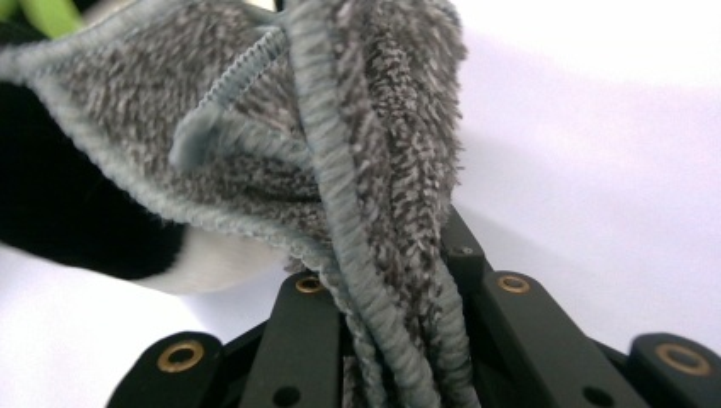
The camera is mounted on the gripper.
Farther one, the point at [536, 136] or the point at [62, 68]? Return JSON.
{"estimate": "point at [536, 136]"}
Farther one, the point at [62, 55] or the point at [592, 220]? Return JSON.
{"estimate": "point at [592, 220]"}
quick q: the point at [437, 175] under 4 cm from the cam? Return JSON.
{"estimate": false}
